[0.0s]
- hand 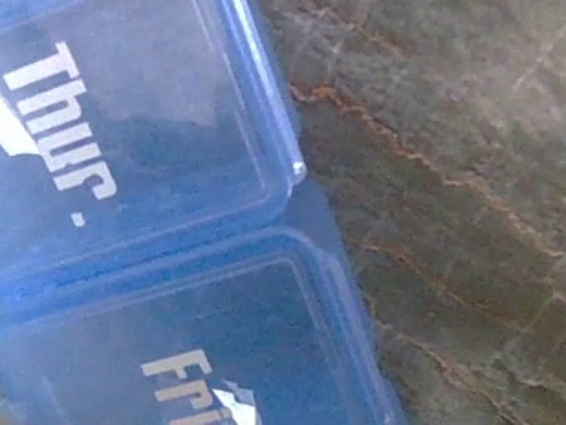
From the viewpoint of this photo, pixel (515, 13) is 8.0 centimetres away.
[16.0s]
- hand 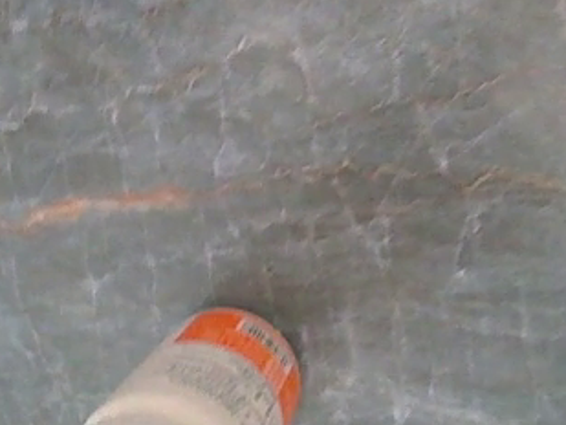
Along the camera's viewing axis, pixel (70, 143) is 21.5 centimetres out.
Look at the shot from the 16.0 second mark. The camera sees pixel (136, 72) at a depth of 20.6 centimetres.
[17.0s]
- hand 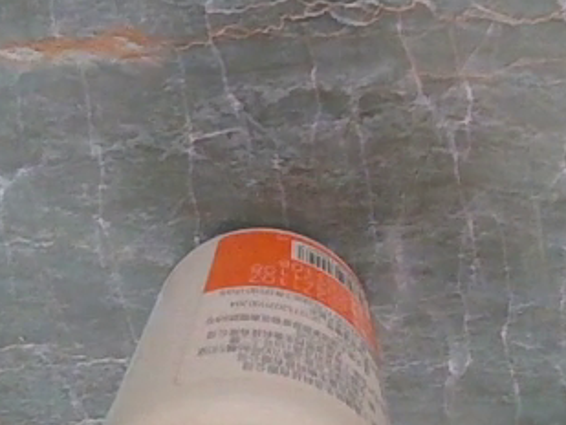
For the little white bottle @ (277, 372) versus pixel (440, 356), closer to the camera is the little white bottle @ (277, 372).
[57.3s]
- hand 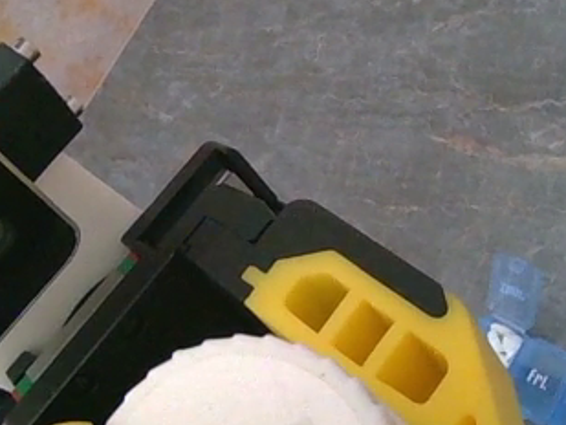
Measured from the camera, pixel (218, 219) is 15.7 centimetres away.
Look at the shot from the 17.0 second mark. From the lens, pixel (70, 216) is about 14.2 centimetres away.
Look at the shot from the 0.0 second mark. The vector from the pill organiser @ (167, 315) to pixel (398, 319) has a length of 3.1 centimetres.
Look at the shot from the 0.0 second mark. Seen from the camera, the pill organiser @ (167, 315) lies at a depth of 8.2 centimetres.
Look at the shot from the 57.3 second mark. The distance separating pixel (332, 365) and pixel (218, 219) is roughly 7.6 centimetres.
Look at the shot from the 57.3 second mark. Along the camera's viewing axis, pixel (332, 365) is 8.6 centimetres out.
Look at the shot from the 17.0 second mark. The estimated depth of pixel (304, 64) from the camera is 13.1 centimetres.
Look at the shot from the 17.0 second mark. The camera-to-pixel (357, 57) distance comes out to 13.1 centimetres.
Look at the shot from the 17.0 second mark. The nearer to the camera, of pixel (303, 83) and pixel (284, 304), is pixel (284, 304).
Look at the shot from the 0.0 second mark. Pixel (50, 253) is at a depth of 8.0 centimetres.
